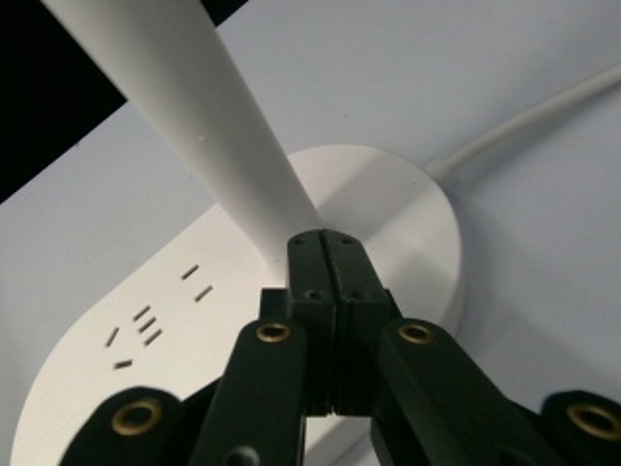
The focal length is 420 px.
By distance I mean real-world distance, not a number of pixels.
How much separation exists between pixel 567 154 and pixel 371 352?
143 millimetres

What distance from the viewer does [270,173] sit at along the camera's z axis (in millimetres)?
106

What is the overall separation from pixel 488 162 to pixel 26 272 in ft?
0.865

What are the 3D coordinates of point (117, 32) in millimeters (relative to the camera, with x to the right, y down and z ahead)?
(-32, -34, 68)

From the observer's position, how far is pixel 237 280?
15.3cm

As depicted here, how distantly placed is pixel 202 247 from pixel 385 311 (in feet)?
0.357

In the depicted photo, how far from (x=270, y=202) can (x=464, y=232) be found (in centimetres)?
9.2

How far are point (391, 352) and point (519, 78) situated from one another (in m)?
0.184

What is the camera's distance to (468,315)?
15.3 centimetres

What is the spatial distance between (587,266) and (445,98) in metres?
0.103

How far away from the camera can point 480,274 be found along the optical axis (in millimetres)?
159

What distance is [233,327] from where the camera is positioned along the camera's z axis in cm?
14.4

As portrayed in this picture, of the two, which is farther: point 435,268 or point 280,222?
point 435,268

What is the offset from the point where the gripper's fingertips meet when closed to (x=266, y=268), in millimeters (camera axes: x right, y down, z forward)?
(-15, 6, 37)

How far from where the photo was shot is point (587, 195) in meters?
0.163

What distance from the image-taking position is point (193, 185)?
9.36 inches

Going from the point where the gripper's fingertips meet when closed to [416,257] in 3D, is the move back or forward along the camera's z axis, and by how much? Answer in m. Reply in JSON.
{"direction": "forward", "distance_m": 0.024}

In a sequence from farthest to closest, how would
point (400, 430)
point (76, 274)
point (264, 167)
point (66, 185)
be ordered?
point (66, 185), point (76, 274), point (264, 167), point (400, 430)

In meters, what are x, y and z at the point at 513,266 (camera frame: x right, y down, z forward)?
(0.072, 0.012, 0.157)

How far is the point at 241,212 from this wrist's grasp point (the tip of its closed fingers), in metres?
0.022

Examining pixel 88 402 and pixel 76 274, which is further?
pixel 76 274

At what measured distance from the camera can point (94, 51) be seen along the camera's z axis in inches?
2.83

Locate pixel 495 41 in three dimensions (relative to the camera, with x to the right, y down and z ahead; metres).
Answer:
(0.093, -0.097, 0.221)

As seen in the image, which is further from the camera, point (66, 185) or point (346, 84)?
point (66, 185)

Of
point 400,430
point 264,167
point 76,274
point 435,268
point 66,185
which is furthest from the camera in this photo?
point 66,185

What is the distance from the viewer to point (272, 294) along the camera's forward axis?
0.297ft

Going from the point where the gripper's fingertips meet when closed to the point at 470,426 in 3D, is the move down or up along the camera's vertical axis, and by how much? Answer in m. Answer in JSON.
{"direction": "down", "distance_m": 0.016}
